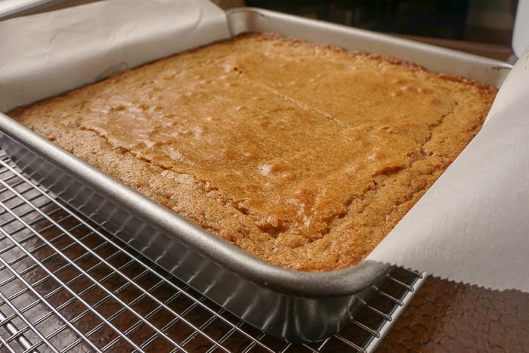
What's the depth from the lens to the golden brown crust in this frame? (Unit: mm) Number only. 386
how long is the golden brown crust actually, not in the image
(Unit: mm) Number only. 250
